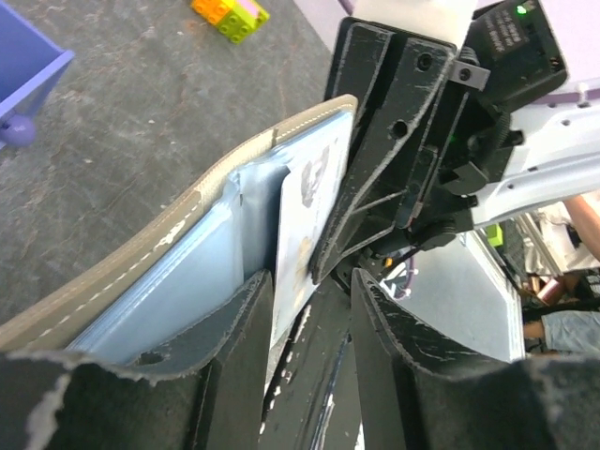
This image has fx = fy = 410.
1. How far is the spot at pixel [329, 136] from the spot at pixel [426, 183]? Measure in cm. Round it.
approximately 10 cm
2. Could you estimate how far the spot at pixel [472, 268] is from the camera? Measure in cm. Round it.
approximately 79 cm
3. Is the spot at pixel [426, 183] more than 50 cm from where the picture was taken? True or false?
false
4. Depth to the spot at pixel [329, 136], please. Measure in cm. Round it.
approximately 15 cm
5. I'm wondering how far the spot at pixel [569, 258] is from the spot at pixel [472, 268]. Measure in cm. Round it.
approximately 81 cm
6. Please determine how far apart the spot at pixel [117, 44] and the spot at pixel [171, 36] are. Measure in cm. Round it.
approximately 7 cm
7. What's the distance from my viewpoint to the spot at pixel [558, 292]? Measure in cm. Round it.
approximately 301 cm
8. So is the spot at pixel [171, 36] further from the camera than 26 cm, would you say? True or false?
true
